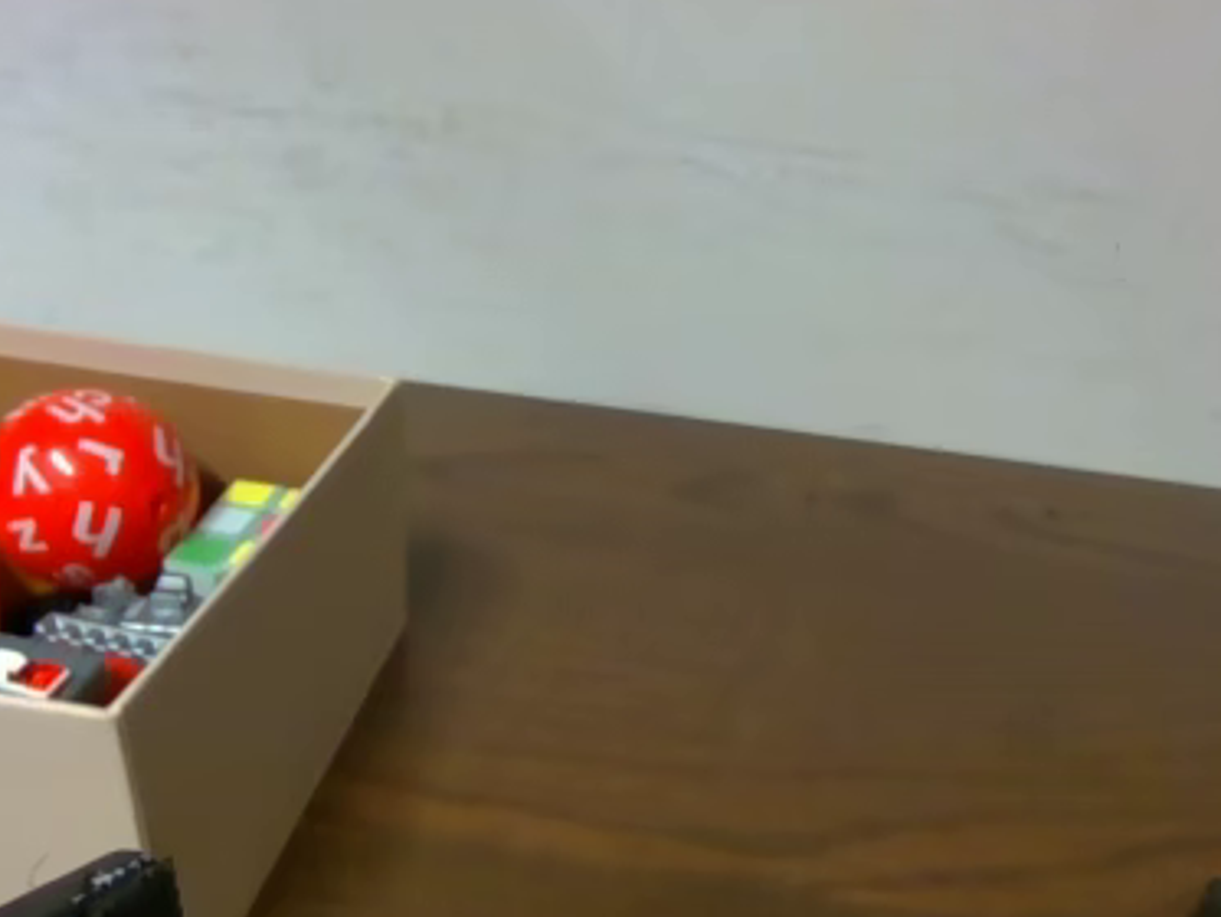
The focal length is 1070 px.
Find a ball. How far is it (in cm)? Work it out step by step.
Position in the image: (86, 483)
Edge pixels: (86, 391), (86, 584)
Size in pixels = 584 - 391 = 193 px
True size ≈ 5.9 cm
Depth = focal length · true size / size in pixels = 1070 · 5.9 / 193 = 32.7 cm
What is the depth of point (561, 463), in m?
0.55
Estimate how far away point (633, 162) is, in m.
0.55
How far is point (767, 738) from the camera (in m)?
0.38
